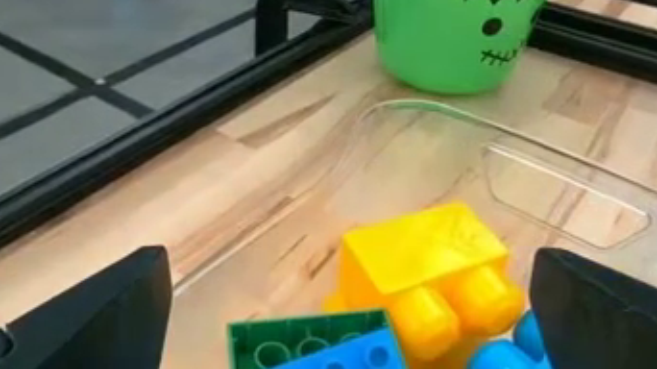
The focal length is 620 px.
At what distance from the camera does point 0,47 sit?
2434 millimetres

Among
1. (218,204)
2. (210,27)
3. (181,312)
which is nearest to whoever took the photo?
(181,312)

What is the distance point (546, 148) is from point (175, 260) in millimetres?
280

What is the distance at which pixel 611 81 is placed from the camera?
554 mm

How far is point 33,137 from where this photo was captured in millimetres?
1946

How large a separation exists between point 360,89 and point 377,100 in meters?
0.022

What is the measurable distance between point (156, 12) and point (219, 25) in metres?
0.326

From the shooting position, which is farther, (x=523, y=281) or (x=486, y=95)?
(x=486, y=95)

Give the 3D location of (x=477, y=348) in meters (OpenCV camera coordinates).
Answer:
(0.062, 0.069, 0.265)

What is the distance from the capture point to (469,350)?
265mm

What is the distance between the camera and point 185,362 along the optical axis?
295mm

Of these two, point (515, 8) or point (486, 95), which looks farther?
point (486, 95)

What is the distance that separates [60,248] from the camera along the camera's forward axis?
34.8 centimetres

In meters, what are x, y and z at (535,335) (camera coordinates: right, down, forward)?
(0.082, 0.060, 0.253)

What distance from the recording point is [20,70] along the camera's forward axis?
2.286 m

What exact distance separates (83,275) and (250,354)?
5.75 inches

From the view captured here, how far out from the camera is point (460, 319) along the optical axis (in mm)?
254

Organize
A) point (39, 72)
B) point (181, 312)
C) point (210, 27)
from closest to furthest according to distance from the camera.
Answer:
point (181, 312) < point (39, 72) < point (210, 27)

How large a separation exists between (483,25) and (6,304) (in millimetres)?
363

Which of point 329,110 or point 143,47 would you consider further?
point 143,47

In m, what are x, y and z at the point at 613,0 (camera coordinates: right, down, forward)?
(0.320, -0.206, 0.704)

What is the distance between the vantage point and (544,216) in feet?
1.314
